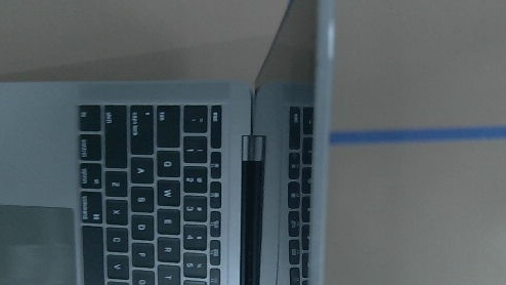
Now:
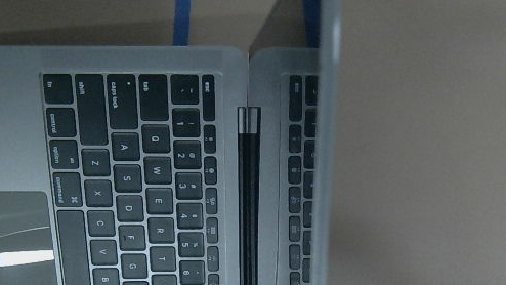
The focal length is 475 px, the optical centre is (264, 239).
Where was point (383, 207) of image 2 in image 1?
out of view
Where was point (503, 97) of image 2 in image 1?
out of view
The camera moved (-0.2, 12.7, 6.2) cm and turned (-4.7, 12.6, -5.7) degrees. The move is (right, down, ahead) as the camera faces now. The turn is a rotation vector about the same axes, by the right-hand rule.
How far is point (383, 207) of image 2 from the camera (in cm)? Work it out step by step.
Match in image 1: out of view, so can't triangulate
Estimated depth ≈ 38.9 cm
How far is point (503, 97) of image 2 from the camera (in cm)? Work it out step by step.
Match in image 1: out of view, so can't triangulate
Estimated depth ≈ 39.0 cm
